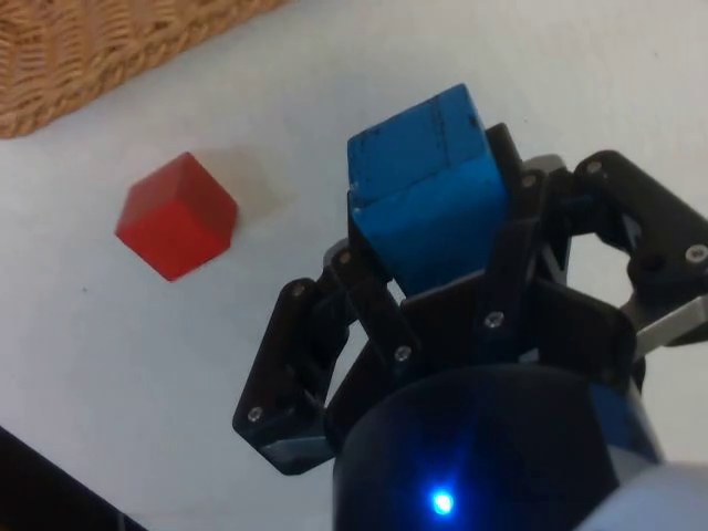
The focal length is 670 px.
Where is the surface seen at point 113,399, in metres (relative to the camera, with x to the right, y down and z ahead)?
(-0.211, 0.106, 0.587)

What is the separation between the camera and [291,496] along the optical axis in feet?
2.31

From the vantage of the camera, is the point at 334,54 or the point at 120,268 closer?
the point at 334,54

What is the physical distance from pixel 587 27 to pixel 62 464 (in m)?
0.59

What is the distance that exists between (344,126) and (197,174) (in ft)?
0.32

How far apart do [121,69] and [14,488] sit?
1.874 ft

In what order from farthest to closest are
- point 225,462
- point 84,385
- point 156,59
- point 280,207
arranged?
point 225,462 > point 84,385 > point 280,207 > point 156,59

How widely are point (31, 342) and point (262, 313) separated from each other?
18.6cm

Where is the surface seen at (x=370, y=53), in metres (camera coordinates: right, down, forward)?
(0.008, -0.127, 0.383)

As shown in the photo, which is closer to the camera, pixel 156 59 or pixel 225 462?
pixel 156 59

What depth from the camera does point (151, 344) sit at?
54.2cm

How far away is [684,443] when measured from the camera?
658mm

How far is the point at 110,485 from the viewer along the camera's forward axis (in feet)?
2.23

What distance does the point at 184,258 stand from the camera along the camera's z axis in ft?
1.37

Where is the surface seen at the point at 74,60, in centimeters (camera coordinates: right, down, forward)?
(-13.9, -10.8, 33.6)

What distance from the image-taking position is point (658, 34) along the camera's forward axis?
38.1cm

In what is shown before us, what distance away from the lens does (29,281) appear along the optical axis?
493mm

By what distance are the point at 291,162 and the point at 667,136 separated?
0.24 m

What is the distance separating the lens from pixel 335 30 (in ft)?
1.23

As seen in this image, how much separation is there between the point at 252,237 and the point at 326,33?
0.503 feet

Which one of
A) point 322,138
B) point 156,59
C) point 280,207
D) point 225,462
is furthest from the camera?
point 225,462

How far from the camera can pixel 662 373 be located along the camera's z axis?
585 mm

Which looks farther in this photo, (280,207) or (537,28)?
(280,207)
